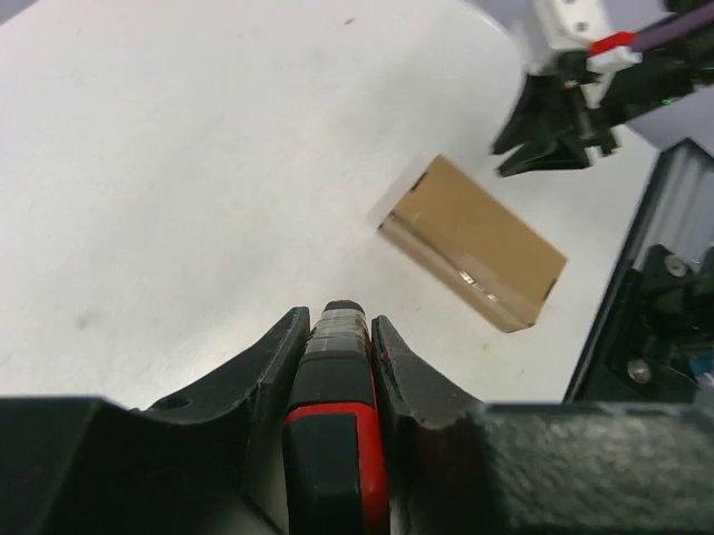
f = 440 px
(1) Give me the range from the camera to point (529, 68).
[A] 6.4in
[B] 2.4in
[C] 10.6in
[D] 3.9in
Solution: C
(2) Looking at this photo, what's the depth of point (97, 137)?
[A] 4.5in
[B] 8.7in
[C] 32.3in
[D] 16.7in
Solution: D
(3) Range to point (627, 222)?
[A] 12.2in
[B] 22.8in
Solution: B
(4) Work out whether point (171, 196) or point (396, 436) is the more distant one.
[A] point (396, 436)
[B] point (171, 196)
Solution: B
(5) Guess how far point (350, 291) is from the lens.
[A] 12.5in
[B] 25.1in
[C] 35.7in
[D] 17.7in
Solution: D
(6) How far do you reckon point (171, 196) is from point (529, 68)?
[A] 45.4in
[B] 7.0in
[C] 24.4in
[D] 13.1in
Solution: D
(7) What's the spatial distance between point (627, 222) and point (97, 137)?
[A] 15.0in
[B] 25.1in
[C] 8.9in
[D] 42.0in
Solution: B
